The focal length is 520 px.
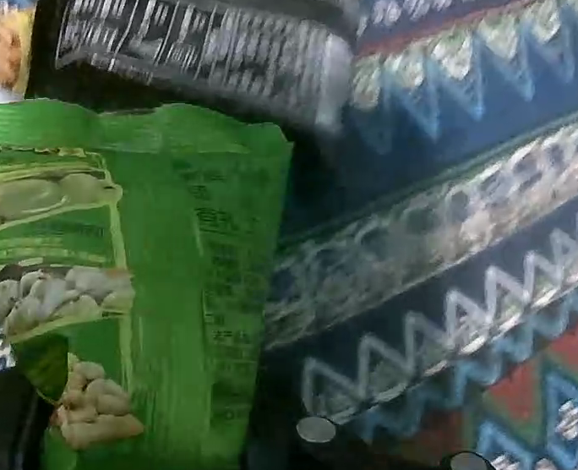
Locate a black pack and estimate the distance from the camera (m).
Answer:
(201, 26), 0.151 m

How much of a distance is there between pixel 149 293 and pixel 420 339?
12.0cm

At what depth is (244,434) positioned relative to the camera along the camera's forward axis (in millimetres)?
85

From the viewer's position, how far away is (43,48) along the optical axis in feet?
0.455

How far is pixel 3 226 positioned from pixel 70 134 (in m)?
0.023

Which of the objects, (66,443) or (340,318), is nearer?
(66,443)

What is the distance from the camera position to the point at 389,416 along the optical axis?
171mm

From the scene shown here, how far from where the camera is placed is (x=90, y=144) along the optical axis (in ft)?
0.303

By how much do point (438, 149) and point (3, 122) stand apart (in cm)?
15.3

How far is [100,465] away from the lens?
0.252 ft

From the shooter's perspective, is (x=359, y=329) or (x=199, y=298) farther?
(x=359, y=329)

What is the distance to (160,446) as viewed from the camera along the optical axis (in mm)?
80

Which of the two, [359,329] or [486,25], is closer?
[359,329]

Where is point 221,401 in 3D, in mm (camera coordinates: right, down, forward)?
(-10, 28, 85)

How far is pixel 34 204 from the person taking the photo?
0.083 m

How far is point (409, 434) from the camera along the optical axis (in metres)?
0.173

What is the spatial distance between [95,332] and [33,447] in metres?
0.023

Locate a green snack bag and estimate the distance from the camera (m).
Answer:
(158, 246), 0.086 m

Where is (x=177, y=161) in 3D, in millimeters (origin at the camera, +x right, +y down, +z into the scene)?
(-20, -14, 95)
